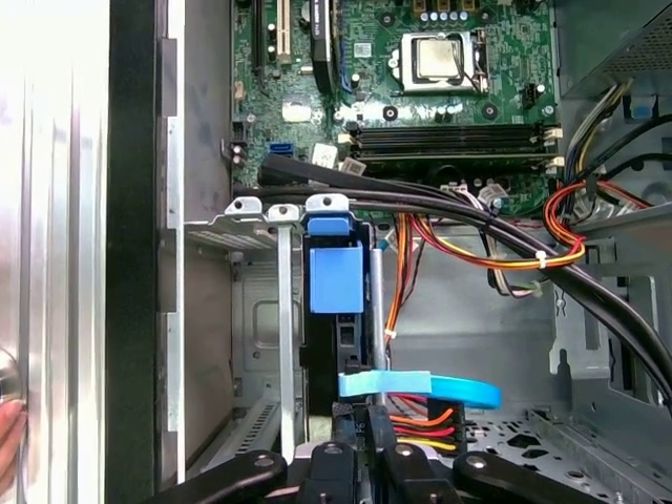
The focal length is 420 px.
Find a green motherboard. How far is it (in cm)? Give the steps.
Pixel: (278, 102)
Edges: (233, 92), (554, 92)
Apparent span = 554 − 233 = 321 px
Physical span ≈ 24.5 cm
Distance = focal length × physical span ÷ apparent span = 420 × 24.5 ÷ 321 = 32.1 cm
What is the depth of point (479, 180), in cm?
29.7
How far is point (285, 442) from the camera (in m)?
0.17
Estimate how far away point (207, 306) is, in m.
0.26
